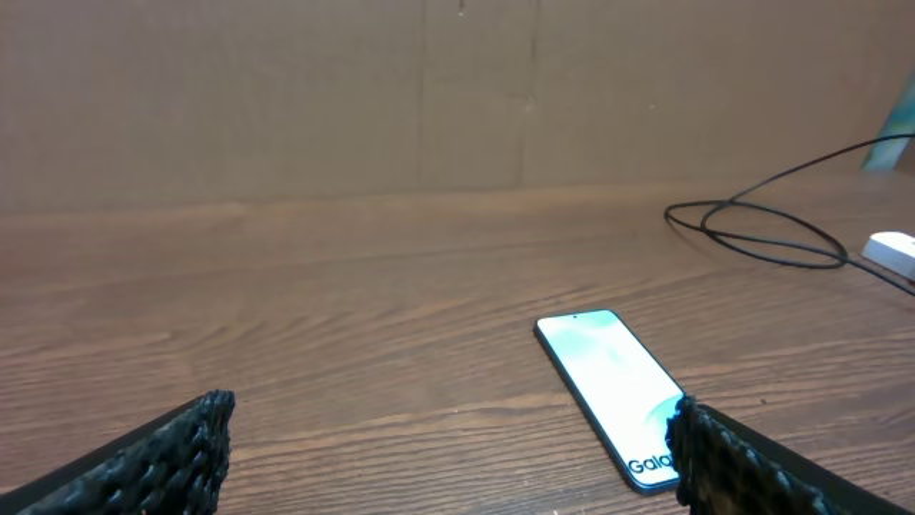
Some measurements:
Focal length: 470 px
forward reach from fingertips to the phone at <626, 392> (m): 0.179
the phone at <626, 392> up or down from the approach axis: down
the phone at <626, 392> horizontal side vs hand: right
